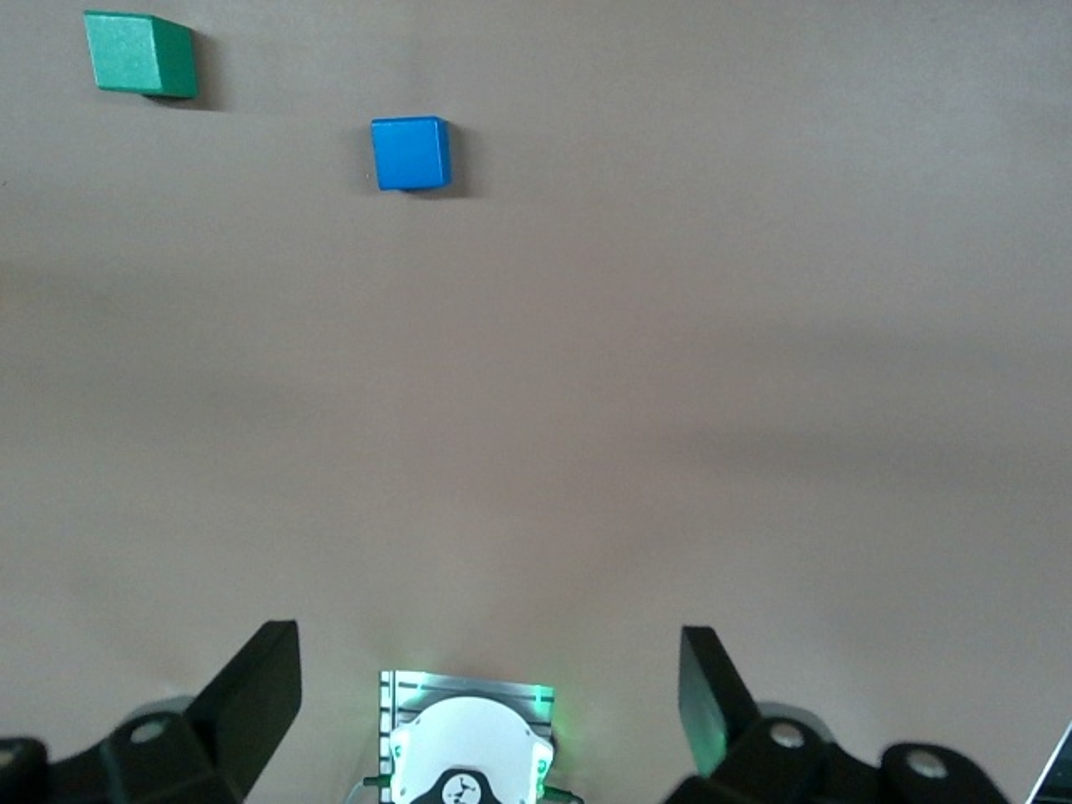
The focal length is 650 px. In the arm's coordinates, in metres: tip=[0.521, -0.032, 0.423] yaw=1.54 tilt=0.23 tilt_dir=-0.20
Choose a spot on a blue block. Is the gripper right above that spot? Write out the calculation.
Blue block: at (411, 146)
Going straight down, the gripper lands at: (542, 306)
Error right in the image ~ -0.095 m
Error up in the image ~ 0.131 m
Image right, in the arm's axes = (cos(yaw), sin(yaw)) = (cos(1.54), sin(1.54)) = (0.031, 1.000)
Image up, in the arm's axes = (-sin(yaw), cos(yaw)) = (-1.000, 0.031)
Move = error right * image right + error up * image up = -0.095 * (0.031, 1.000) + 0.131 * (-1.000, 0.031) = (-0.134, -0.091) m
Target = tip + move = (0.521, -0.032) + (-0.134, -0.091) = (0.387, -0.123) m
Distance to move = sqrt((-0.134)**2 + (-0.091)**2) = 0.162 m
Lined up (within 0.02 m)? 0.162 >= 0.02, so no
